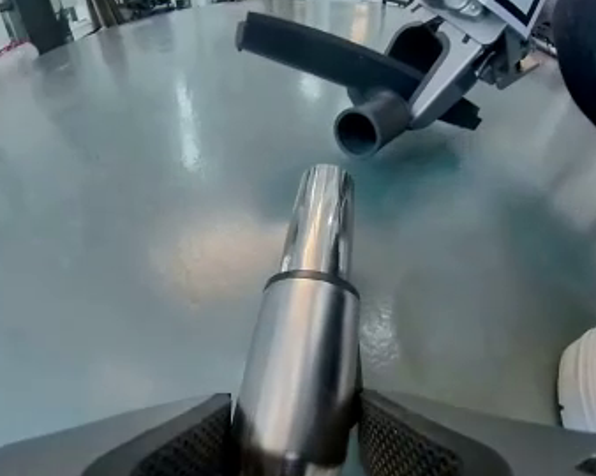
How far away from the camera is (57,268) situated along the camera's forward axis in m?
0.19

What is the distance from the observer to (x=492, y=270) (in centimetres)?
19.4

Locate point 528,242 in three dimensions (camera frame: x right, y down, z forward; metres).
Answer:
(0.217, 0.000, 0.208)

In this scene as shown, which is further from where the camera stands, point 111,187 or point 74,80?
point 74,80

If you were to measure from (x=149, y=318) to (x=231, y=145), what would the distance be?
192 mm

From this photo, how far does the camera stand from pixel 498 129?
1.065 feet

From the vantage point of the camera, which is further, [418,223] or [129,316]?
[418,223]

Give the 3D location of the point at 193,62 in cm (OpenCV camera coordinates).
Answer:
(-19.9, -34.3, 45.2)

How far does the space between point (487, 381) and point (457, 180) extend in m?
0.19

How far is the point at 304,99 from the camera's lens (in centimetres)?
34.4

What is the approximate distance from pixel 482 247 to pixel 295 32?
235 millimetres

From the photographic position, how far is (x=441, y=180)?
0.25 metres

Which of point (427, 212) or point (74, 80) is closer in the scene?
point (427, 212)

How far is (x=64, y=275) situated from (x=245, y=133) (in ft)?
0.77

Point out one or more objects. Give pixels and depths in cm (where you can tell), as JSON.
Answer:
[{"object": "nozzle", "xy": [328, 60], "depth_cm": 20.0}, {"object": "chrome vacuum wand", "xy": [302, 328]}]

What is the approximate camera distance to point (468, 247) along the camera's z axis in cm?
20.6

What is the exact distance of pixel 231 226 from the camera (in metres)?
0.22

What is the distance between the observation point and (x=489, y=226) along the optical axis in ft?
0.71
